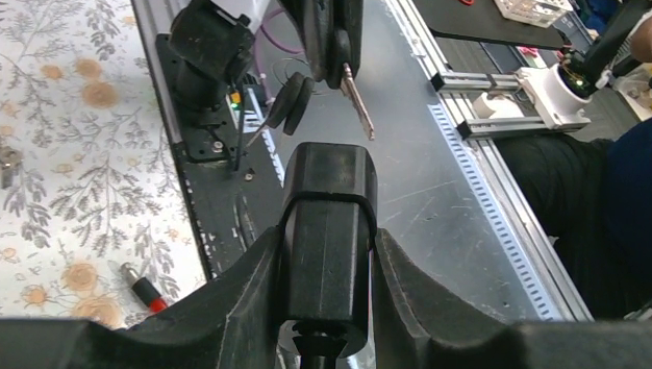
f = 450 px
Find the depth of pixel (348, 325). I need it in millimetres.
105 millimetres

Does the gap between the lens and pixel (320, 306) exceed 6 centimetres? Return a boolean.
True

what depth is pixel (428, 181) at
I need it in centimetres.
71.2 centimetres

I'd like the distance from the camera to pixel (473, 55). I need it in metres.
1.035 metres

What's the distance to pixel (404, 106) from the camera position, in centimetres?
77.6 centimetres

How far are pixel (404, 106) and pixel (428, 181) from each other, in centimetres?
14.8 centimetres

